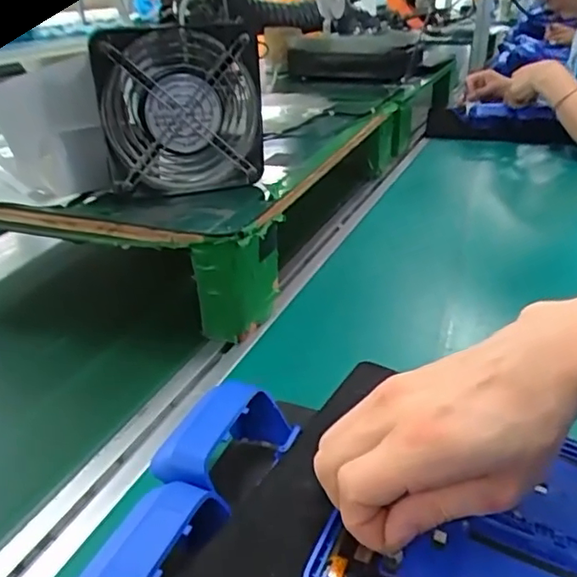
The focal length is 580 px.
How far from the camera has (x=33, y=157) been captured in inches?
20.88

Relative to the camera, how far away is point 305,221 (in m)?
0.782

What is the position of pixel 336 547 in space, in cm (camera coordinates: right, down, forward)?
(2.3, 12.2, 27.1)

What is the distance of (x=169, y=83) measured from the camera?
0.511 meters

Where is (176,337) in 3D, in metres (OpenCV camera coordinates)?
(-0.106, 0.046, 0.541)

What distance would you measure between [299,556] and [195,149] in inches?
15.39

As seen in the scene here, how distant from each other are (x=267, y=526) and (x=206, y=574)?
1.54 inches

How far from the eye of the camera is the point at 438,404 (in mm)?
256

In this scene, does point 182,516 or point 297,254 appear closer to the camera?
point 182,516

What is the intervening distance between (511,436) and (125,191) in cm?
42.3

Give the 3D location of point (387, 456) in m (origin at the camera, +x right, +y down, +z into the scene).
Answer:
(0.042, 0.072, 0.247)

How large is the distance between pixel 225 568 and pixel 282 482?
59mm

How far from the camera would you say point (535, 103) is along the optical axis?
1111mm

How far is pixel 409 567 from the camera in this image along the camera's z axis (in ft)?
0.868

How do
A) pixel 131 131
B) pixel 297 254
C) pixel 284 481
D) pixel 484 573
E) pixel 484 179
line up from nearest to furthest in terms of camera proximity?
pixel 484 573 → pixel 284 481 → pixel 131 131 → pixel 297 254 → pixel 484 179

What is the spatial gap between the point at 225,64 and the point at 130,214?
16.0 centimetres

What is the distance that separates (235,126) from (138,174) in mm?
104

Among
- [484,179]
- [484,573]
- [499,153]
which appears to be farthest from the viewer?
[499,153]

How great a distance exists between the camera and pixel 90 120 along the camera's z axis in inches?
20.92

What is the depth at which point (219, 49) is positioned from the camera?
1.662 ft

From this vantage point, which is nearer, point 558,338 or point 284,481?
point 558,338

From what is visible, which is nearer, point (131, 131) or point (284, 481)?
point (284, 481)

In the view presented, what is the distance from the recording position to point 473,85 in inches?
48.21
